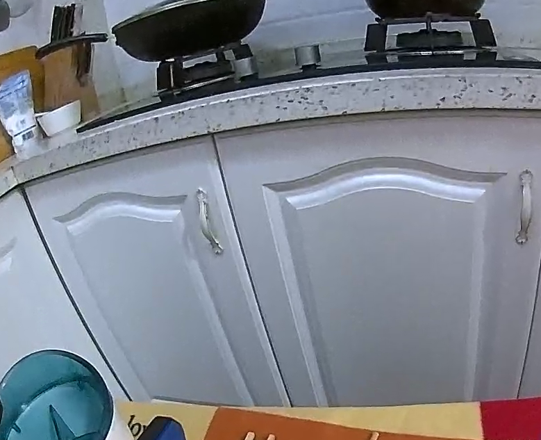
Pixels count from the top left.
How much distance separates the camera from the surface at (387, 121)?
~50.8 cm
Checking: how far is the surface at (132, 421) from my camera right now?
~41.6 cm
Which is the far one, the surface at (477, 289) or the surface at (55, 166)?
the surface at (55, 166)
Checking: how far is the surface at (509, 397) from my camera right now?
~64.0 cm
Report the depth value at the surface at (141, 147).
~61.0 cm
